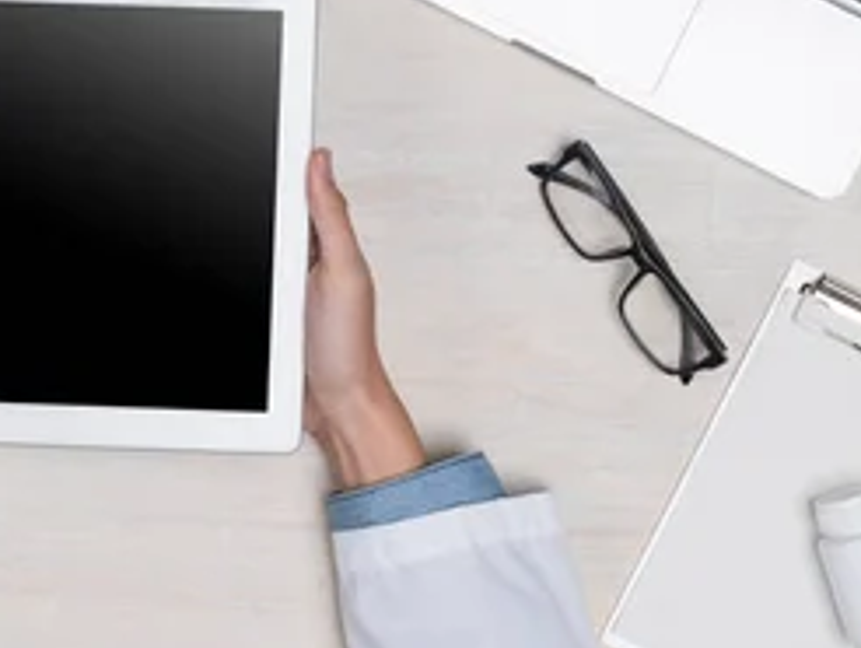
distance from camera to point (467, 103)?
1.467 meters

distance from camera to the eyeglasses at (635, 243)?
1.453 meters

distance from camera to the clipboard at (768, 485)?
1.460 meters

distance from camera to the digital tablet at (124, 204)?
1.420 meters

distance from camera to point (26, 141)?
1.421 meters

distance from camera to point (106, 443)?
1.424 meters

